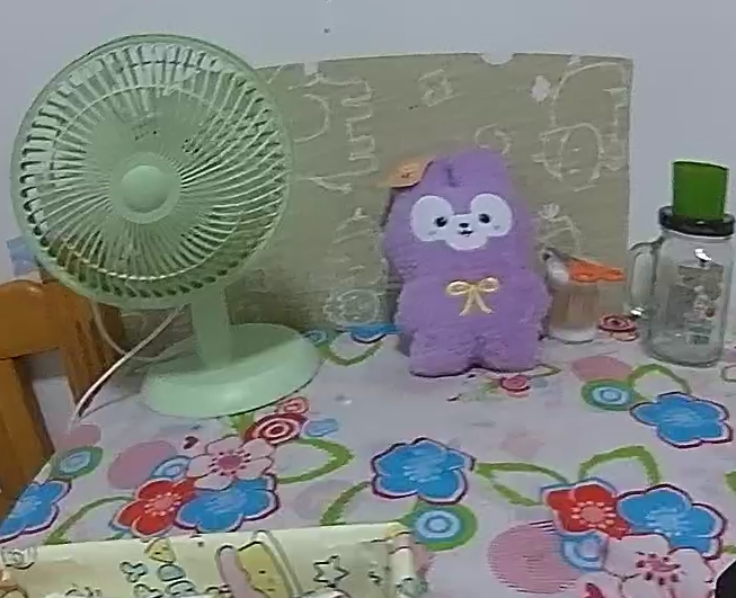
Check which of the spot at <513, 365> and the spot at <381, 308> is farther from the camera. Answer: The farther one is the spot at <381, 308>.
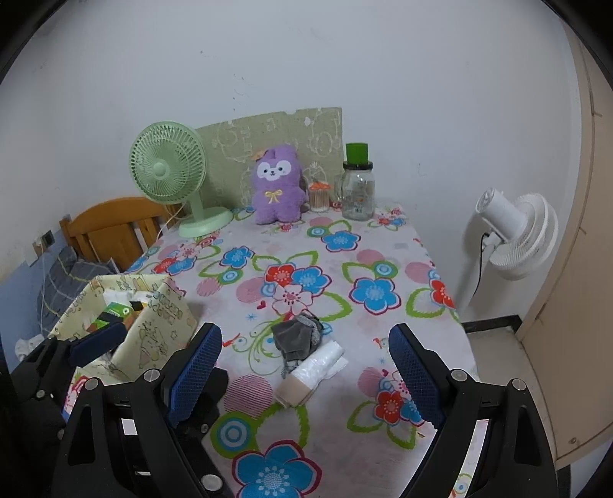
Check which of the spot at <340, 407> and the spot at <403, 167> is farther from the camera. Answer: The farther one is the spot at <403, 167>.
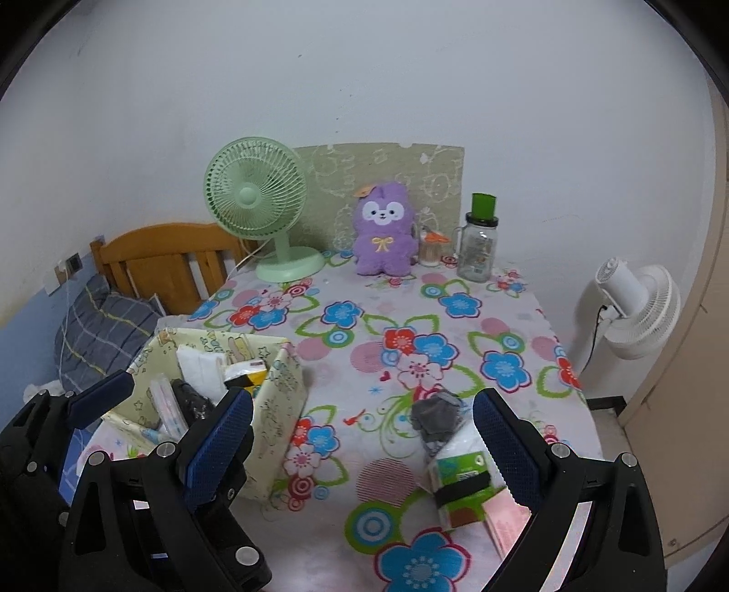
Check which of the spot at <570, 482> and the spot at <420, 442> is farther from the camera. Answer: The farther one is the spot at <420, 442>.
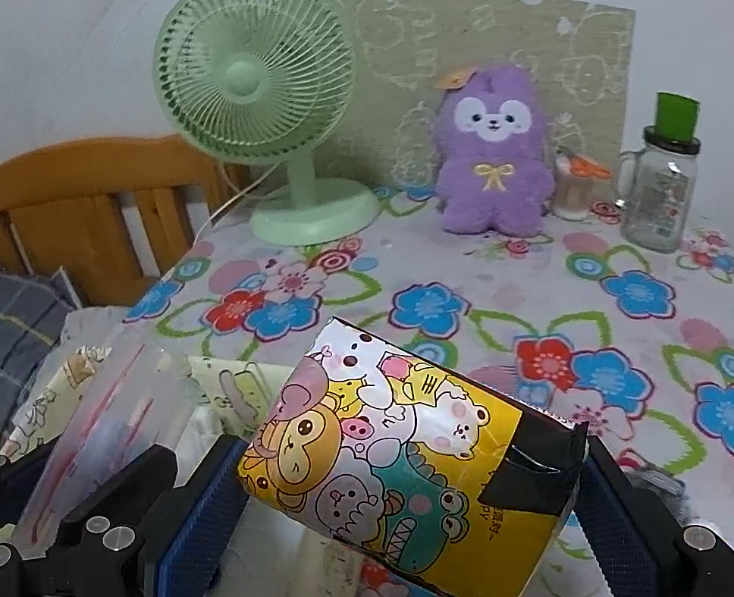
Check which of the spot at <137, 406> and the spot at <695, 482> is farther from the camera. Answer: The farther one is the spot at <695, 482>.
